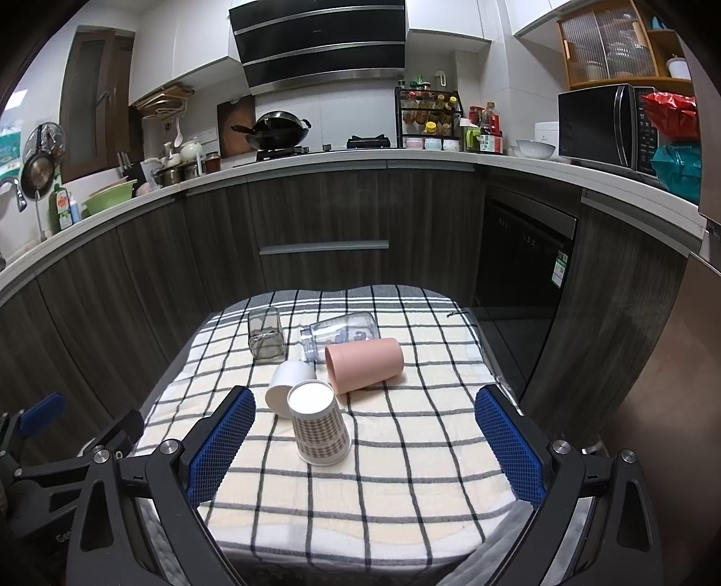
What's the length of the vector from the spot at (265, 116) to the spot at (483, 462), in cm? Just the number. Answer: 143.3
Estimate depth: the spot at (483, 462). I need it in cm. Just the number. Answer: 28.1
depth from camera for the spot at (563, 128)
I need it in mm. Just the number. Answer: 584
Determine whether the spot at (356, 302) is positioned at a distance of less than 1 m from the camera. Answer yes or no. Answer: Yes.
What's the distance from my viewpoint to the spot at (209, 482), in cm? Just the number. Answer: 6.7
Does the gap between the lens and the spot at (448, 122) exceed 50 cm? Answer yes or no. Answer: Yes.
